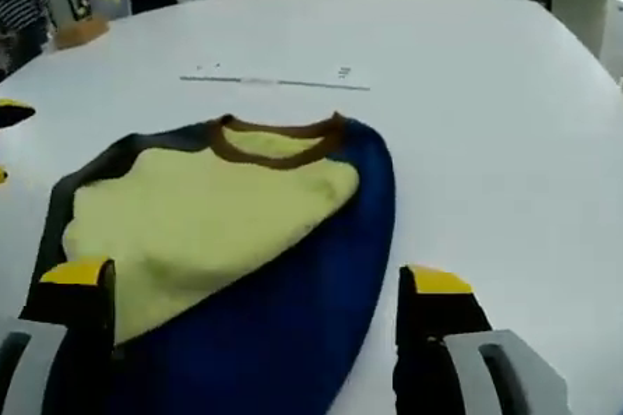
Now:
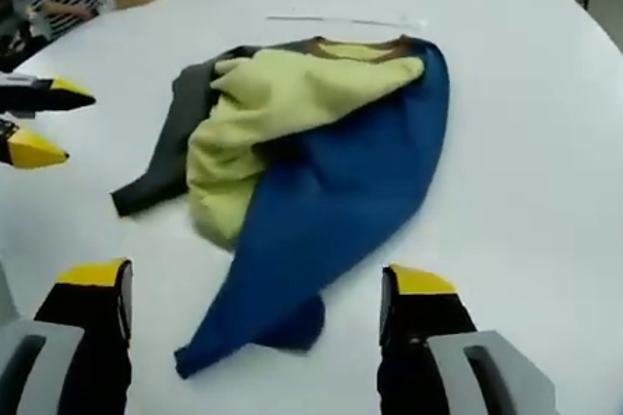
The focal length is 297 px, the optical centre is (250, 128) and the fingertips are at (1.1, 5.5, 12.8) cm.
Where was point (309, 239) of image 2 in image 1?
out of view
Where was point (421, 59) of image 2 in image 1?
[354, 164]
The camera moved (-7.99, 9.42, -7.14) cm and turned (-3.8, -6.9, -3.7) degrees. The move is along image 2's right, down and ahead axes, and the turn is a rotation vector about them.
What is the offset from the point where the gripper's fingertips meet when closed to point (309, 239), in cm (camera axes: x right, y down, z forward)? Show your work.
Match in image 1: out of view, so can't triangulate
Estimated depth ≈ 15.5 cm
Right of the camera ≈ 3.3 cm
Down from the camera ≈ 6.2 cm
Offset = (right, down, depth) − fingertips = (3.3, 6.2, 15.5) − (1.1, 5.5, 12.8) = (2.2, 0.7, 2.7) cm
Would the fingertips close on that exact spot? no
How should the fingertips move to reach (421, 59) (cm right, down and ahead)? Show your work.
Match in image 1: (354, 164)
Lens distortion: too large to triangulate
Estimated depth ≈ 27.2 cm
Right of the camera ≈ 18.1 cm
Down from the camera ≈ -7.4 cm
Offset = (right, down, depth) − fingertips = (18.1, -7.4, 27.2) − (1.1, 5.5, 12.8) = (17.0, -12.9, 14.4) cm
Would the fingertips close on that exact spot? no
